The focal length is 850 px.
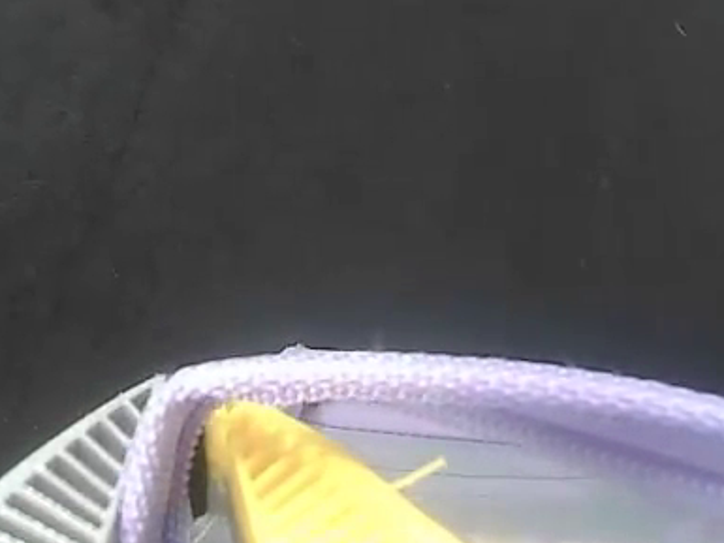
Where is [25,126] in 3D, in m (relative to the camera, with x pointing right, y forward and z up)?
(-0.128, 0.314, 0.055)

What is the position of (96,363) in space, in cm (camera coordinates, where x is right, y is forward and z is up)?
(-9.3, 29.4, -3.3)

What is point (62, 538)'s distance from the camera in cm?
9.6

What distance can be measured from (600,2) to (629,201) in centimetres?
9.1

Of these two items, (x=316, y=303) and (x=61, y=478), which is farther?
(x=316, y=303)

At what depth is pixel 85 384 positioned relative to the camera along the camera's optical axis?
291mm

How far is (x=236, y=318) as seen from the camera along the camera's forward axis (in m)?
0.306

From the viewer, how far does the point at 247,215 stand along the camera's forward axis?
0.318 m

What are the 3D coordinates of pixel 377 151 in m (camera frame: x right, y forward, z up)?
(0.006, 0.335, 0.047)

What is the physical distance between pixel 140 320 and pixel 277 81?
11.0cm

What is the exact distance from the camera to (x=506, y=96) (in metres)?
0.352

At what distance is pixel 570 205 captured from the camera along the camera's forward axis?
0.342 metres

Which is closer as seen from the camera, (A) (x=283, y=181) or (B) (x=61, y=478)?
(B) (x=61, y=478)

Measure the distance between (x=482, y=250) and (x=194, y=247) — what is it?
0.110 meters

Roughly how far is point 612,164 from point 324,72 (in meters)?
0.121

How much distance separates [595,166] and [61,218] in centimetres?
21.0

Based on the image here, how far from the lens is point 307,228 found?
1.053 ft

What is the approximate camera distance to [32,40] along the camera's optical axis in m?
0.324

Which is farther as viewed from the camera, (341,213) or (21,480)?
(341,213)

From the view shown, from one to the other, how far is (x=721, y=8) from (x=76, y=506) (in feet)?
1.194

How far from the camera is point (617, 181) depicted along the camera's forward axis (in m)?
0.348
